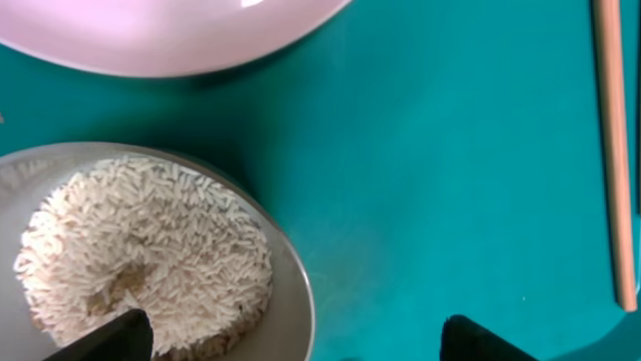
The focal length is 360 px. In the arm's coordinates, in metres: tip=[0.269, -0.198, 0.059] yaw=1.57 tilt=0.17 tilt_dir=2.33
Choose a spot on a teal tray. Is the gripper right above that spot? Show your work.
Teal tray: pixel (404, 134)
Going straight down, the gripper lands at: (283, 264)
Offset right in the image ≈ 0.054 m
Offset up in the image ≈ 0.040 m
Image right, in the arm's axes = (cos(yaw), sin(yaw)) = (cos(1.57), sin(1.57)) = (0.001, 1.000)
Image up, in the arm's axes = (-sin(yaw), cos(yaw)) = (-1.000, 0.001)
Move = offset right * image right + offset up * image up = 0.054 * (0.001, 1.000) + 0.040 * (-1.000, 0.001) = (-0.040, 0.054) m
New position = tip + move = (0.269, -0.198) + (-0.040, 0.054) = (0.229, -0.144) m
Distance to move = sqrt((-0.040)^2 + 0.054^2) = 0.067 m
Lined up (within 0.02 m)? 0.067 >= 0.02, so no
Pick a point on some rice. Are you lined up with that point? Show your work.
Rice: pixel (143, 238)
Going straight down, the gripper lands at: (283, 264)
Offset right in the image ≈ -0.051 m
Offset up in the image ≈ 0.005 m
Image right, in the arm's axes = (cos(yaw), sin(yaw)) = (cos(1.57), sin(1.57)) = (0.001, 1.000)
Image up, in the arm's axes = (-sin(yaw), cos(yaw)) = (-1.000, 0.001)
Move = offset right * image right + offset up * image up = -0.051 * (0.001, 1.000) + 0.005 * (-1.000, 0.001) = (-0.005, -0.051) m
New position = tip + move = (0.269, -0.198) + (-0.005, -0.051) = (0.264, -0.249) m
Distance to move = sqrt((-0.005)^2 + (-0.051)^2) = 0.051 m
Lined up (within 0.02 m)? 0.051 >= 0.02, so no
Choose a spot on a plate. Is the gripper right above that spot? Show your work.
Plate: pixel (130, 38)
Going straight down, the gripper lands at: (283, 264)
Offset right in the image ≈ -0.047 m
Offset up in the image ≈ 0.074 m
Image right, in the arm's axes = (cos(yaw), sin(yaw)) = (cos(1.57), sin(1.57)) = (0.001, 1.000)
Image up, in the arm's axes = (-sin(yaw), cos(yaw)) = (-1.000, 0.001)
Move = offset right * image right + offset up * image up = -0.047 * (0.001, 1.000) + 0.074 * (-1.000, 0.001) = (-0.074, -0.047) m
New position = tip + move = (0.269, -0.198) + (-0.074, -0.047) = (0.195, -0.245) m
Distance to move = sqrt((-0.074)^2 + (-0.047)^2) = 0.088 m
Lined up (within 0.02 m)? 0.088 >= 0.02, so no
